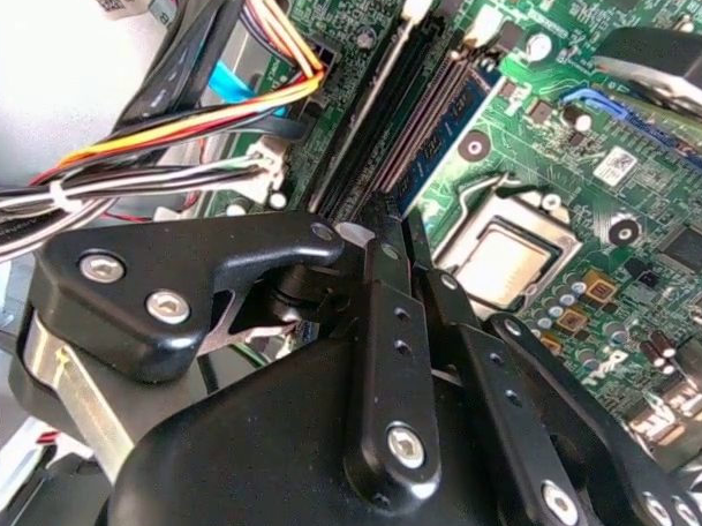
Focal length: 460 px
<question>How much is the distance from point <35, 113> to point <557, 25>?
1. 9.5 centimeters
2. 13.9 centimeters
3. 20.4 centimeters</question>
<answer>3</answer>
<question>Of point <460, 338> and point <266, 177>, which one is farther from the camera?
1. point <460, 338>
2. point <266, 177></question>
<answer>2</answer>
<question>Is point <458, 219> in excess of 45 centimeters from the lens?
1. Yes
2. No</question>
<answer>2</answer>
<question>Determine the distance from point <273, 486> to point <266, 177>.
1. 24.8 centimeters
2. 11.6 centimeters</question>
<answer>2</answer>
